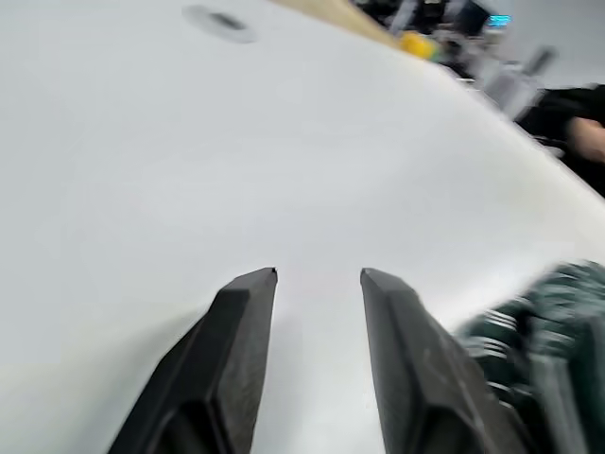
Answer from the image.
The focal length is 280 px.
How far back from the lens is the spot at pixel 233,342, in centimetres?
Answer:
About 6.1 centimetres
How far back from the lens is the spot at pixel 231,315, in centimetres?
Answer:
About 6.6 centimetres
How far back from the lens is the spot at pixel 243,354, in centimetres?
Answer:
About 6.6 centimetres
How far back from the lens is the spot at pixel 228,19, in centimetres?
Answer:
About 26.1 centimetres
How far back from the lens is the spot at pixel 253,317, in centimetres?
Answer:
About 7.2 centimetres
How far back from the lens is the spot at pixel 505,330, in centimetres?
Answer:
About 15.9 centimetres
